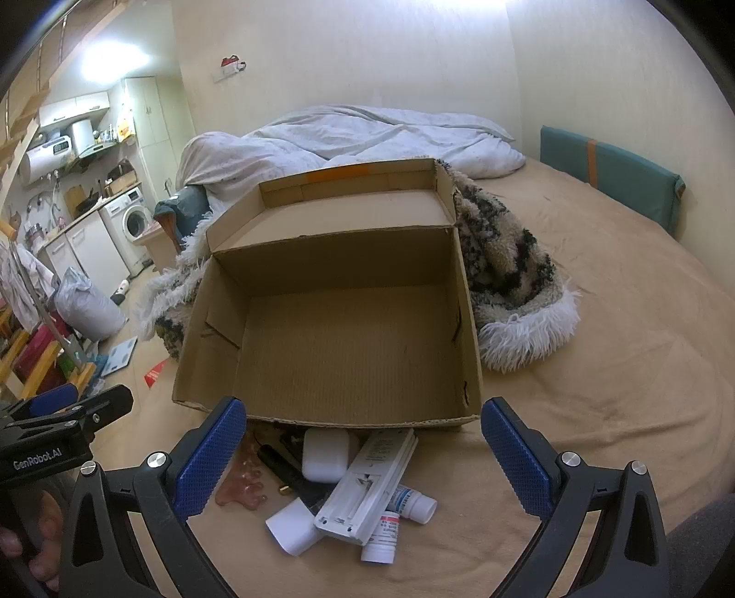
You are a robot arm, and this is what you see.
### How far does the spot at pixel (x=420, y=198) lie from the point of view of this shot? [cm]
34 centimeters

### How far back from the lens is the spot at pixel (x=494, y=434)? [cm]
9 centimeters

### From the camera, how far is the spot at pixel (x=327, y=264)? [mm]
316 millimeters

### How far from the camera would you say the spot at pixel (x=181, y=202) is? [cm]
50 centimeters

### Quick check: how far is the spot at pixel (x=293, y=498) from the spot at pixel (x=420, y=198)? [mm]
377 millimeters

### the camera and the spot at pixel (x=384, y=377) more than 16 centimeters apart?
Yes

